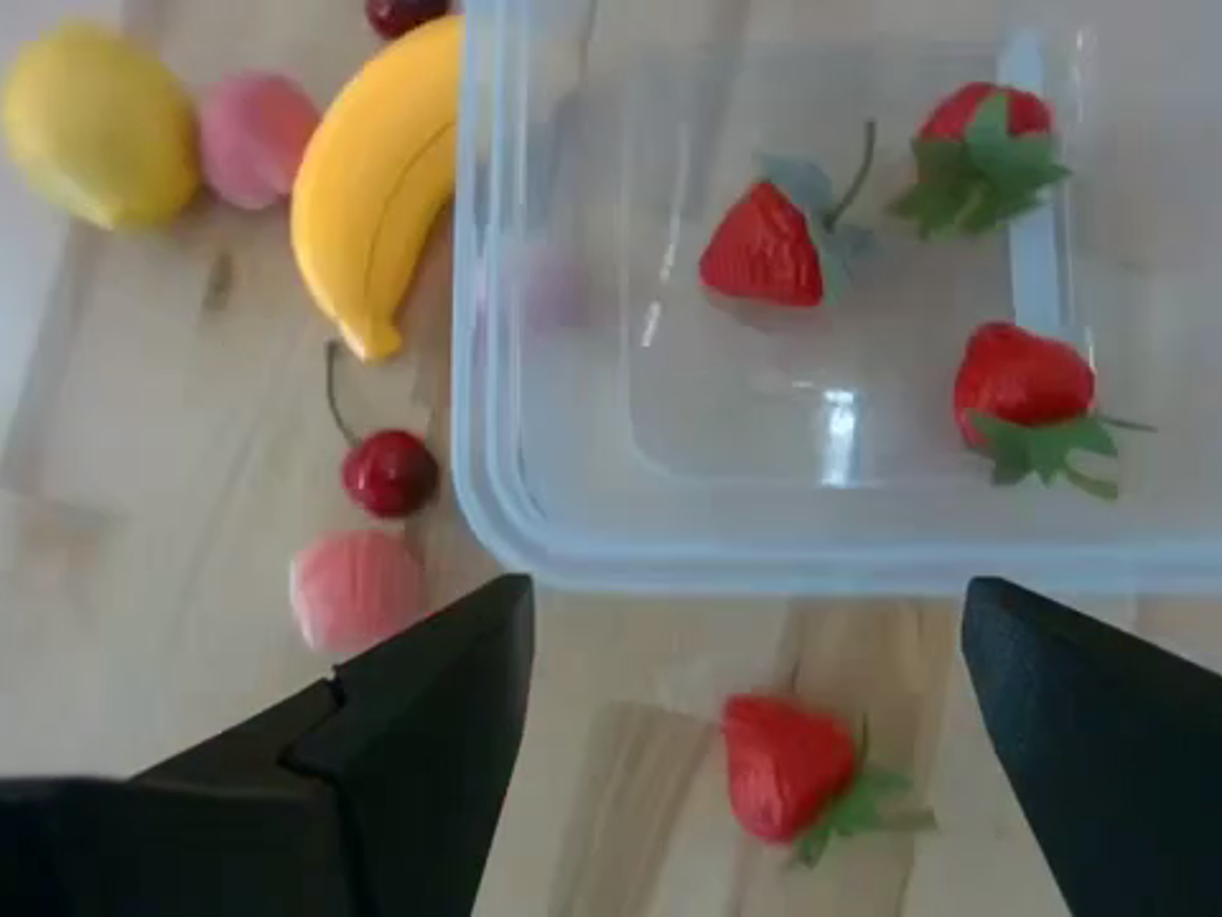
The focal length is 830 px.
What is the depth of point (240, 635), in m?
0.219
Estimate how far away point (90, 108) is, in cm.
19.6
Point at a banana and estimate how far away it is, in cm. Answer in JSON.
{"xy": [372, 189], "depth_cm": 20.0}
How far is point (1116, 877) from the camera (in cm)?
7.6
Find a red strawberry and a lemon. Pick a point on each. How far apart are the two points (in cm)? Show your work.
Red strawberry: at (808, 790), depth: about 19.0 cm
Lemon: at (95, 100), depth: about 19.7 cm
Difference in the image plane: about 23.6 cm
Depth difference = 19.7 - 19.0 = 0.7 cm
Distance = sqrt(difference in the image plane^2 + depth difference^2) = sqrt(23.6^2 + 0.7^2) = 23.6 cm
